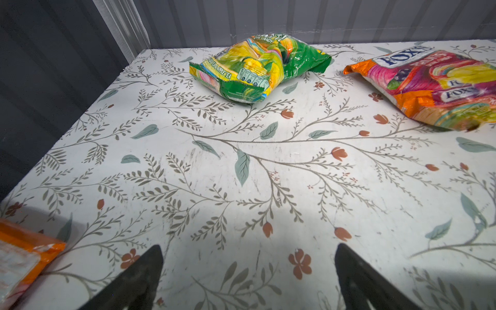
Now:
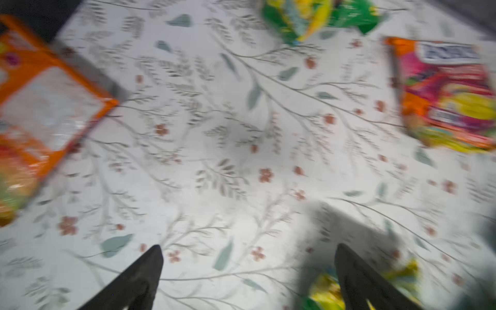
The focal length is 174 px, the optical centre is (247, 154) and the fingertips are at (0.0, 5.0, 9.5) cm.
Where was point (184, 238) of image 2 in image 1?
out of view
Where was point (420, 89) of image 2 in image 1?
[410, 85]
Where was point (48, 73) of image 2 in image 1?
out of view
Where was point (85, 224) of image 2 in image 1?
out of view
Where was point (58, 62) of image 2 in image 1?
out of view
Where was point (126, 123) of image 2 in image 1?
[76, 273]
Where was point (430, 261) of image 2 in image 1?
out of view
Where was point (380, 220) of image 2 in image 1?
out of view
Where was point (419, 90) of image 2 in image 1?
[410, 85]
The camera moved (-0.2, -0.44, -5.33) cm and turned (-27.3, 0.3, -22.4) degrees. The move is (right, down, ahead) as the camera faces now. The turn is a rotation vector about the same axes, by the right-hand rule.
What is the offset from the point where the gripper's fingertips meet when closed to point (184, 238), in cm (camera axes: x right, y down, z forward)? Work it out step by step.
In image 1: out of view, so can't triangulate
Estimated depth ≈ 18.2 cm
Right of the camera ≈ -6.6 cm
Down from the camera ≈ 8.2 cm
From the fingertips = (right, down, depth) − fingertips = (-6.6, 8.2, 18.2) − (0.0, 5.0, 9.5) = (-6.6, 3.2, 8.7) cm
Between the fingers? no
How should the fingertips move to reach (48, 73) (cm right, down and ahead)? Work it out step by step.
In image 1: out of view, so can't triangulate
Estimated depth ≈ 17.5 cm
Right of the camera ≈ -20.1 cm
Down from the camera ≈ -7.7 cm
From the fingertips = (right, down, depth) − fingertips = (-20.1, -7.7, 17.5) − (0.0, 5.0, 9.5) = (-20.1, -12.7, 8.0) cm
Between the fingers? no
